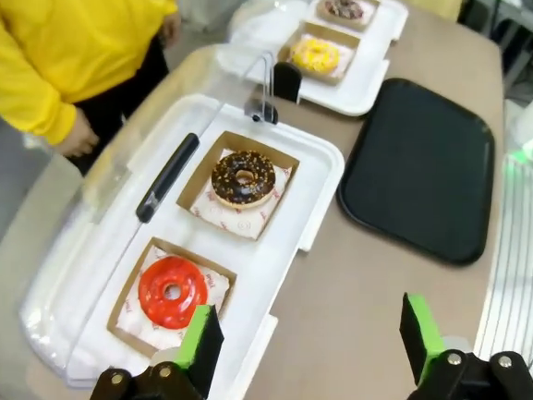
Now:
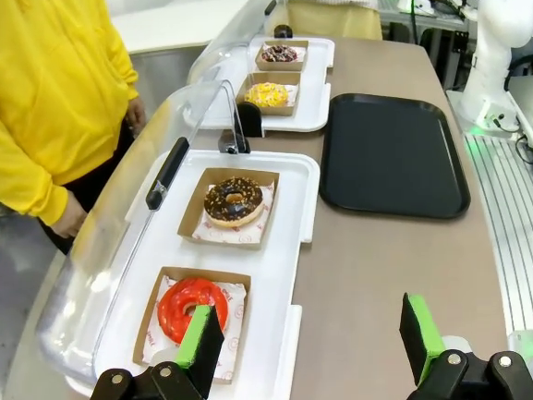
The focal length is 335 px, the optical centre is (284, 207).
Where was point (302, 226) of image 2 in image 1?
[305, 230]
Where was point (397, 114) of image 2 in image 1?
[448, 121]
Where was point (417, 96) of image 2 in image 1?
[475, 107]
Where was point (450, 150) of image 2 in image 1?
[486, 181]
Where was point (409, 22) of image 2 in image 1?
[492, 6]
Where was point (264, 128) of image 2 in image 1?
[300, 96]
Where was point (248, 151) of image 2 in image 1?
[274, 121]
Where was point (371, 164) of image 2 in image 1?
[401, 175]
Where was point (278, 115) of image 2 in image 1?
[321, 81]
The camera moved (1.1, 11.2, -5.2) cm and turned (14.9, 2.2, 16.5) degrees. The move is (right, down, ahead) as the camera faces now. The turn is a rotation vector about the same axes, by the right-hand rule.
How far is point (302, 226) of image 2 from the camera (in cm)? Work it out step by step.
In image 1: (305, 230)
Lens distortion: small
Corrected for the turn = (305, 230) rotated by (-14.9, -2.2, -16.5) degrees = (312, 314)
Parallax in y = 314 − 226 = 88 px
Pixels from centre = 314 − 207 = 107 px
Depth = (focal length × move down − pixels from centre × move ahead) ÷ parallax = (335 × 11.2 − 107 × (-5.2)) ÷ 88 = (3752 − (-556.4)) ÷ 88 = 4308.4 ÷ 88 = 49.0 cm
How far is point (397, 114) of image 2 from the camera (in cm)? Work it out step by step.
In image 1: (448, 121)
Lens distortion: too large to triangulate
Depth by eye ≈ 69.4 cm
